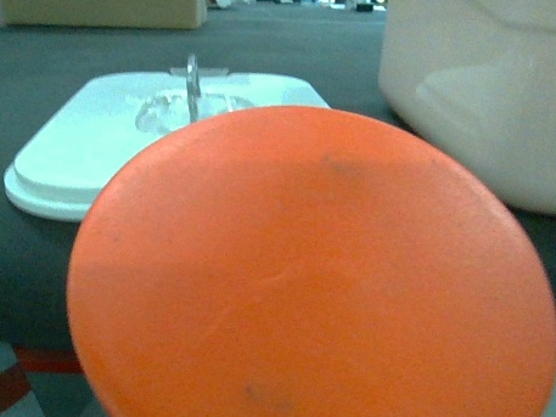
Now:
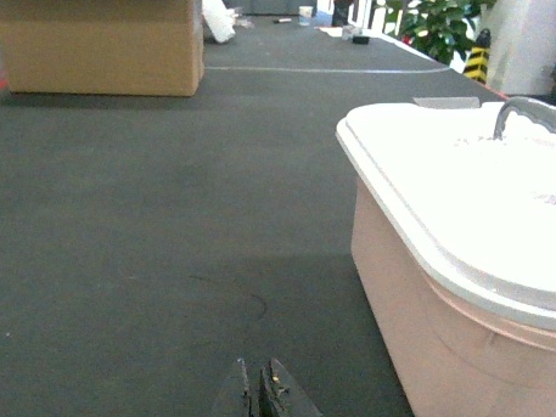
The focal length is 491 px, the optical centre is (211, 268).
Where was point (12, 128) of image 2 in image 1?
[6, 40]
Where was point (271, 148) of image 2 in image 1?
[281, 54]
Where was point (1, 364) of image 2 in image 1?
out of view
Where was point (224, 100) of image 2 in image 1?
[228, 32]
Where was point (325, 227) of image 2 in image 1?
[345, 90]
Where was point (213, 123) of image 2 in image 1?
[218, 41]
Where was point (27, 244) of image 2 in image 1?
[17, 94]
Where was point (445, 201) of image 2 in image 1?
out of view
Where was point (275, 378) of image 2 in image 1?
on the gripper
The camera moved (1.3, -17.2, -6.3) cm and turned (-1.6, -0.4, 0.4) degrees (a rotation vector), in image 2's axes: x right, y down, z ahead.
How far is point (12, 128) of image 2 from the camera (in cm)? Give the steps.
Match in image 1: (6, 40)
Lens distortion: small
With the camera's turn undone = (6, 40) rotated by (1.6, 0.4, -0.4) degrees = (6, 25)
Shift in y = 25 - 128 = -103 px
Pixels from centre = 25 - 268 = -243 px
Depth = (focal length × move down - pixels from centre × move ahead) / shift = (491 × (-17.2) - (-243) × (-6.3)) / (-103) = (-8445.2 - 1530.9) / (-103) = -9976.1 / (-103) = 96.9 cm
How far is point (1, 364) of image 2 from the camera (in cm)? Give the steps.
Match in image 1: out of view, so can't triangulate
Estimated depth ≈ 41.3 cm
